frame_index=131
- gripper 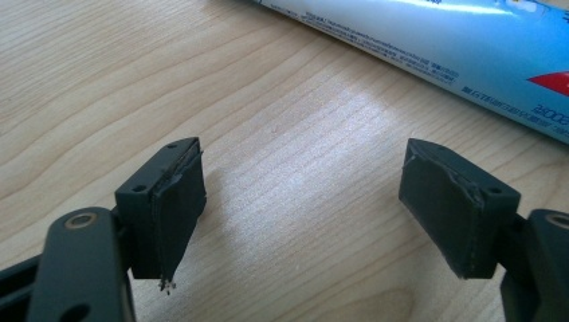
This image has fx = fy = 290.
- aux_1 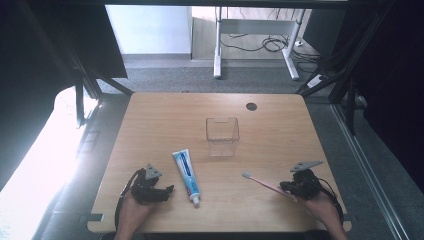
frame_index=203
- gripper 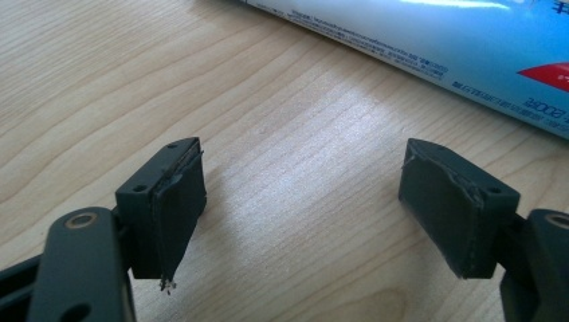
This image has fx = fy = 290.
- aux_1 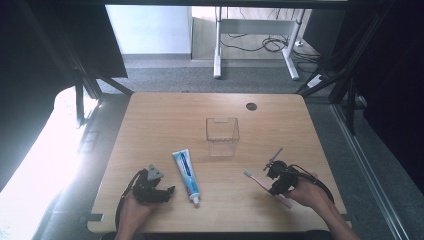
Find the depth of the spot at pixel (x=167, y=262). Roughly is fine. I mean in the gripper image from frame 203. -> About 3 inches from the camera.
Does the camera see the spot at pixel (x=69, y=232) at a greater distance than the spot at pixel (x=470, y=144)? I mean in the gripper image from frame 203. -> No
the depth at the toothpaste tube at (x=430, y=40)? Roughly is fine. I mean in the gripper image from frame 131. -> About 4 inches.
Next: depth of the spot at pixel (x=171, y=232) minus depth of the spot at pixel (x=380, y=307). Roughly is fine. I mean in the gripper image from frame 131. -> My estimate is -1 inch.
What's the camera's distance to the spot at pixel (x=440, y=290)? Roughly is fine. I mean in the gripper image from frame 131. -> I'd estimate 4 inches.
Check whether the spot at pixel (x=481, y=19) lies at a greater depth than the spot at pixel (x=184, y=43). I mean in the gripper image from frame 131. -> No
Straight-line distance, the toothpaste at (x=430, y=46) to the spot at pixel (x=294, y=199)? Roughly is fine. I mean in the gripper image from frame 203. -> I'd say 3 inches.
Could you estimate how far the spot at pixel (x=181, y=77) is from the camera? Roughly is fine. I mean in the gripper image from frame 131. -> Looks like 5 inches.
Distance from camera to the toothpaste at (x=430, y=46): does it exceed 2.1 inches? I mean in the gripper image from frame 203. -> Yes
